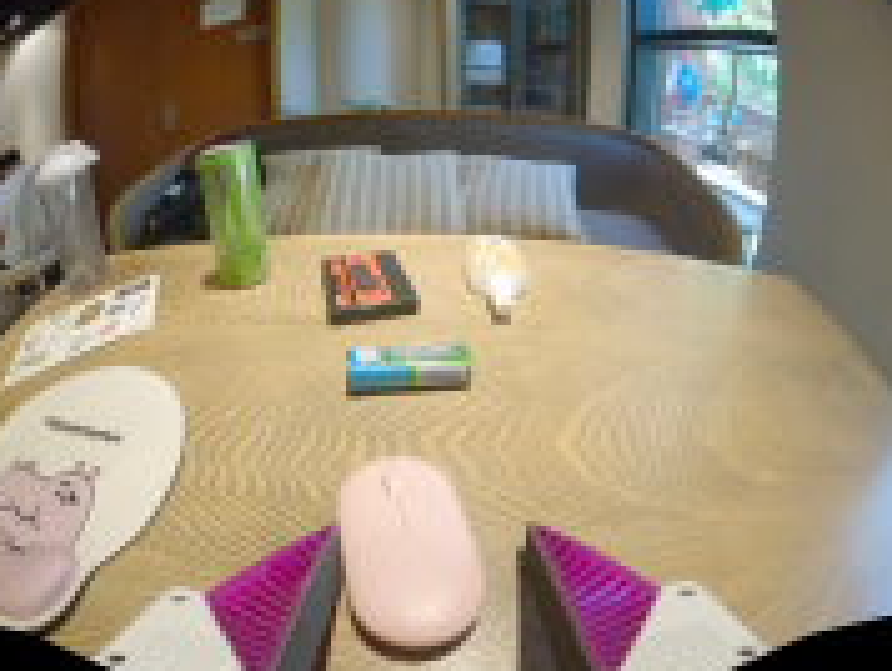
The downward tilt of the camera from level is 32 degrees.
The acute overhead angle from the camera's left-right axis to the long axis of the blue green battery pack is 5 degrees.
